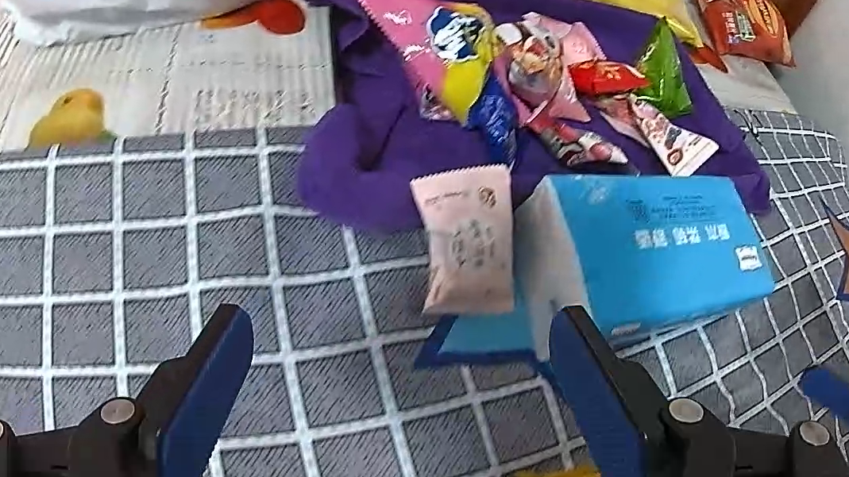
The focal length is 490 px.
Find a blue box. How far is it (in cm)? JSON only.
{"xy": [657, 245], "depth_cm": 22.5}
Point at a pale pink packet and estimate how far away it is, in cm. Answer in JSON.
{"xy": [466, 245], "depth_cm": 23.4}
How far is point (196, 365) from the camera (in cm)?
8.4
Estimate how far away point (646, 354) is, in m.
0.252
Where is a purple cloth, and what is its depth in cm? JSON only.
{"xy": [363, 142], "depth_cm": 26.0}
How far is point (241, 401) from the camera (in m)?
0.199
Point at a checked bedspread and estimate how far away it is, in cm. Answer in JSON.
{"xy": [93, 269], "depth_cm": 21.4}
